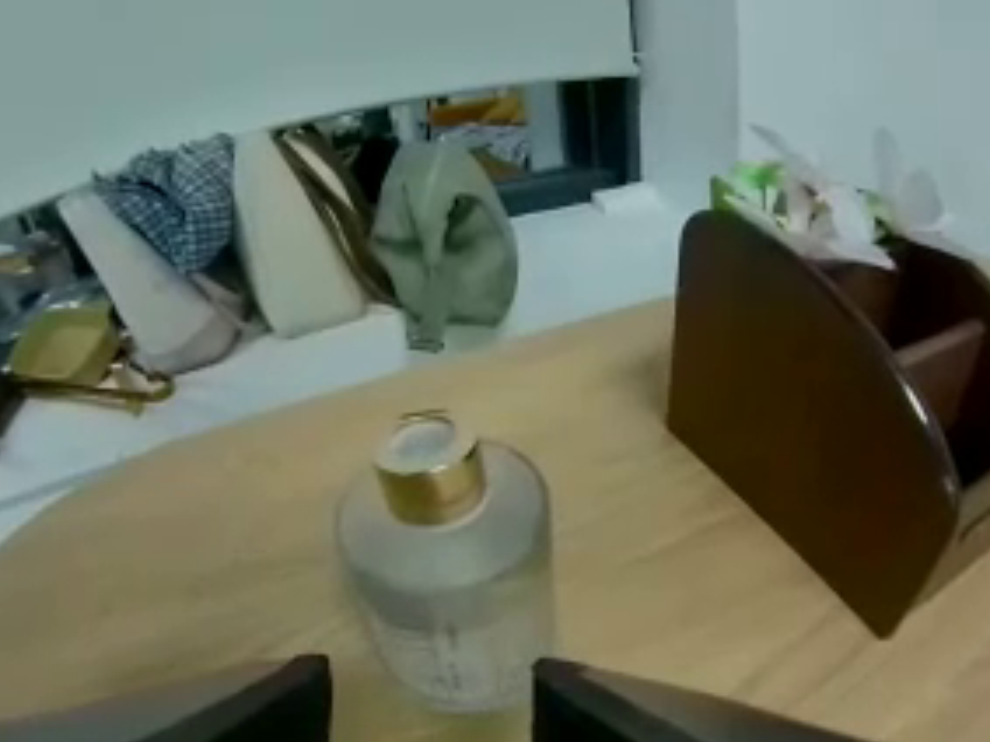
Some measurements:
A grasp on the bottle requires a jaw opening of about 58 mm.
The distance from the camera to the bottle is 134 mm.
